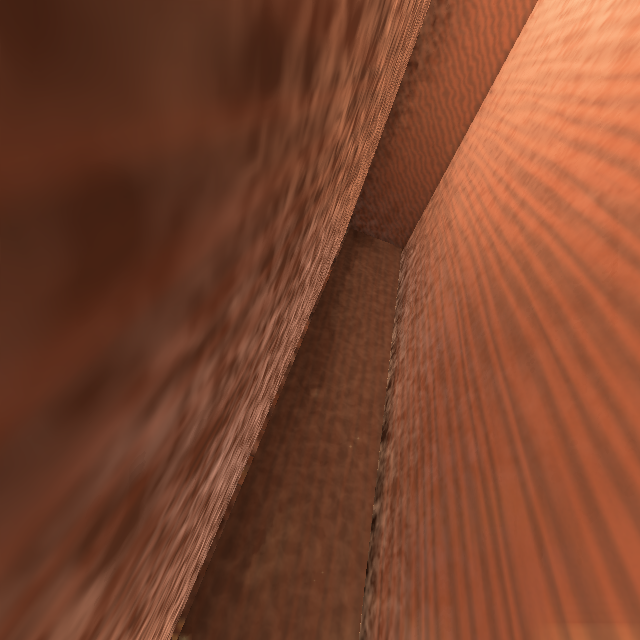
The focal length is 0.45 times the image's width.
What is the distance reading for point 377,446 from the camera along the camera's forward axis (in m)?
1.249

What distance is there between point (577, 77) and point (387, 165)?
1373 mm

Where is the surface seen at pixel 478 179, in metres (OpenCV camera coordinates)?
(0.714, -0.633, 1.377)

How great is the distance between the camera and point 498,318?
31.76 inches

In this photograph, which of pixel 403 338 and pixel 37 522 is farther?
pixel 403 338

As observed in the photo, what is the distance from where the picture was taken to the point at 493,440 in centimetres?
65.2

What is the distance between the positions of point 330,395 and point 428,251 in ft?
3.289

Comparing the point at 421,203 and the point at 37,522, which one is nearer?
the point at 37,522

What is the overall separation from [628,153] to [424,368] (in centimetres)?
78.8

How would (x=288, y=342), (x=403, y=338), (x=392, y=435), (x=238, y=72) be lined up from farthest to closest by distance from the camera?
(x=403, y=338) → (x=392, y=435) → (x=288, y=342) → (x=238, y=72)

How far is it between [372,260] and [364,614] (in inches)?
74.70

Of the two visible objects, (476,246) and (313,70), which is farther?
(476,246)

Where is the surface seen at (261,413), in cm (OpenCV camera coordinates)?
(-17.7, 28.4, 92.7)

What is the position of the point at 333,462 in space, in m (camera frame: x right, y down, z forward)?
(0.051, 0.539, 1.156)

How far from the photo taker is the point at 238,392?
1.238ft

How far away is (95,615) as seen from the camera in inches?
7.17

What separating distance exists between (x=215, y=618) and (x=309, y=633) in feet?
0.834

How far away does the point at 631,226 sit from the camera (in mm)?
522

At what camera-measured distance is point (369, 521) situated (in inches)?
41.35

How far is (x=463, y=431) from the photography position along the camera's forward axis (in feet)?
2.521

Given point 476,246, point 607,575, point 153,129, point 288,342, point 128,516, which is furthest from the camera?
point 476,246

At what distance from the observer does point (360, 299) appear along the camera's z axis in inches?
74.48

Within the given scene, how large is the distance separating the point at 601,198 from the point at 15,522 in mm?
891
